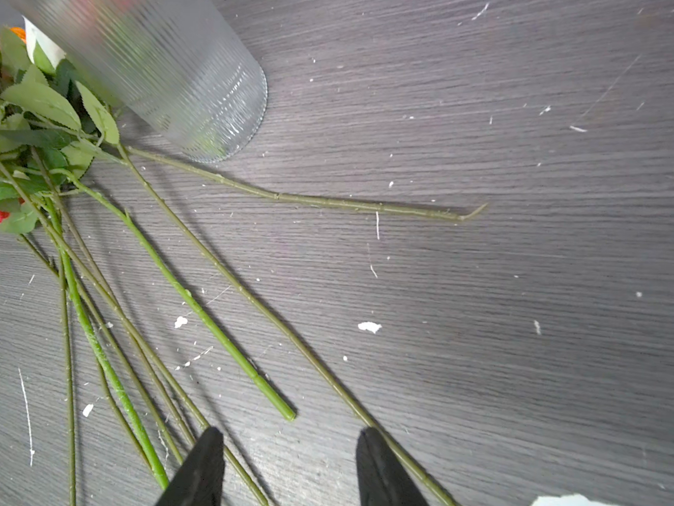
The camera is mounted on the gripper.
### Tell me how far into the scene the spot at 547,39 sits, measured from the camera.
0.207 m

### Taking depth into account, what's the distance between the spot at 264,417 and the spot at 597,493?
0.163 m

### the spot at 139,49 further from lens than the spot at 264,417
no

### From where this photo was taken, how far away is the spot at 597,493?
0.165 m

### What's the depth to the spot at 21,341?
0.282 m

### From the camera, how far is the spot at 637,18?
0.197 m

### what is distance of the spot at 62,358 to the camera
0.264 m

